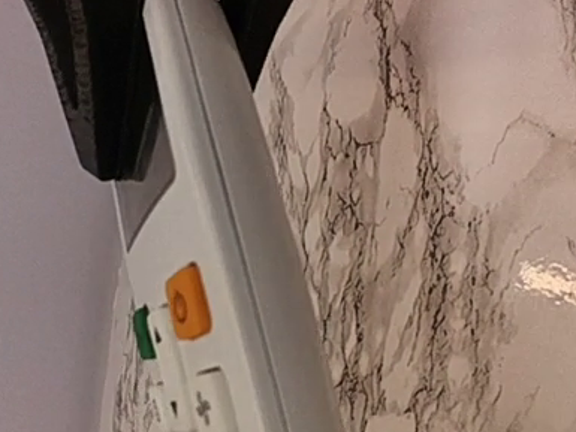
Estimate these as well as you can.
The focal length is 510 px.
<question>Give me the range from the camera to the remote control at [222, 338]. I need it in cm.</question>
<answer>Seen from the camera, the remote control at [222, 338] lies at a depth of 6.1 cm.</answer>
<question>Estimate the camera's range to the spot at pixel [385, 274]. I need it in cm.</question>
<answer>The spot at pixel [385, 274] appears at a camera distance of 22.5 cm.</answer>
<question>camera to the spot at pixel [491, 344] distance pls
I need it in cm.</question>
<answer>Relative to the camera, the spot at pixel [491, 344] sits at a depth of 17.2 cm.</answer>
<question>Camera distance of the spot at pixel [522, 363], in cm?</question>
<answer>The range from the camera to the spot at pixel [522, 363] is 16.0 cm.</answer>
